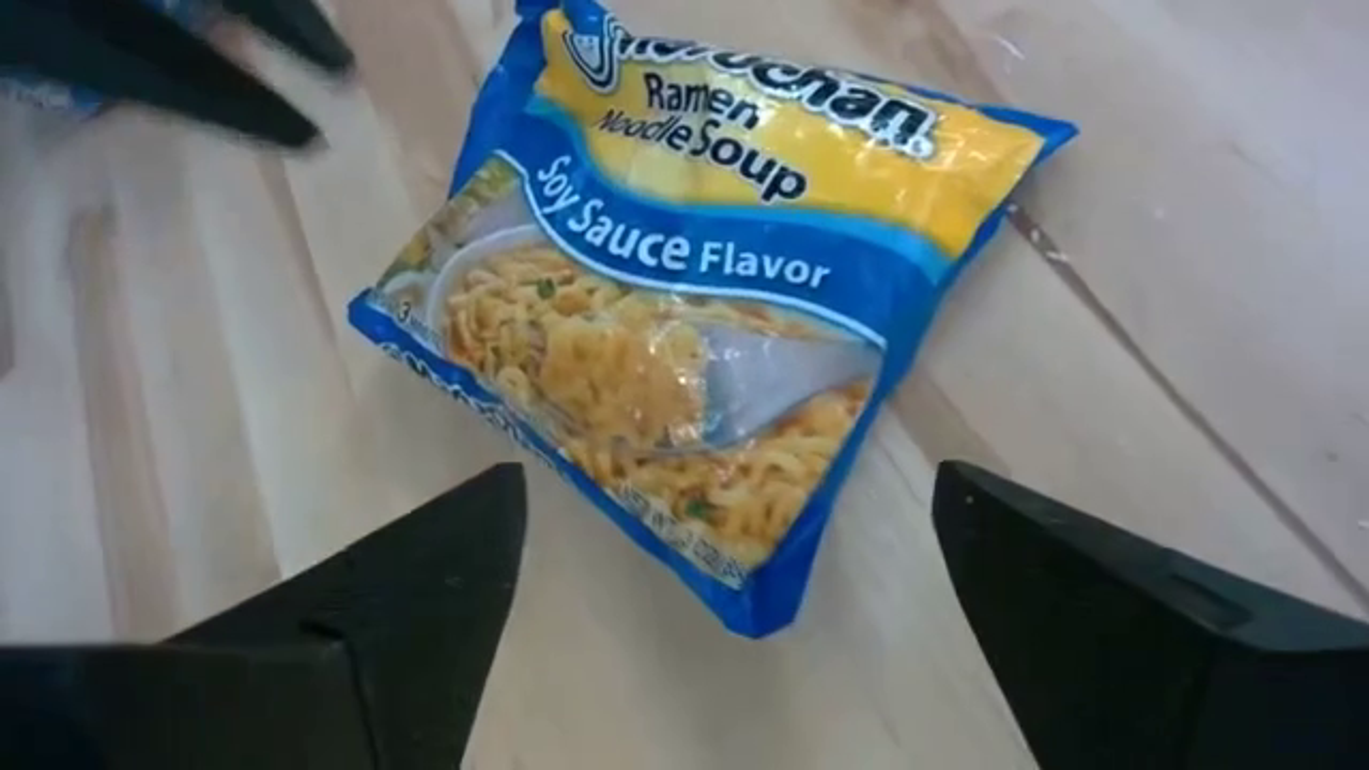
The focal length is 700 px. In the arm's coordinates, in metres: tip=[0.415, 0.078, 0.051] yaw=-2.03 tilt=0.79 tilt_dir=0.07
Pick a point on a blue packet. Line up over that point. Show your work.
Blue packet: pixel (696, 351)
Spot straight below the gripper: (796, 515)
Offset right in the image ≈ -0.016 m
Offset up in the image ≈ 0.031 m
Image right, in the arm's axes = (cos(yaw), sin(yaw)) = (cos(-2.03), sin(-2.03)) = (-0.443, -0.896)
Image up, in the arm's axes = (-sin(yaw), cos(yaw)) = (0.896, -0.443)
Move = offset right × image right + offset up × image up = -0.016 × (-0.443, -0.896) + 0.031 × (0.896, -0.443) = (0.035, 0.001) m
Goal = tip + move = (0.415, 0.078) + (0.035, 0.001) = (0.450, 0.079) m
Distance to move = √(0.035² + 0.001²) = 0.035 m
Lined up already (within 0.02 m)? 0.035 ≥ 0.02, so no
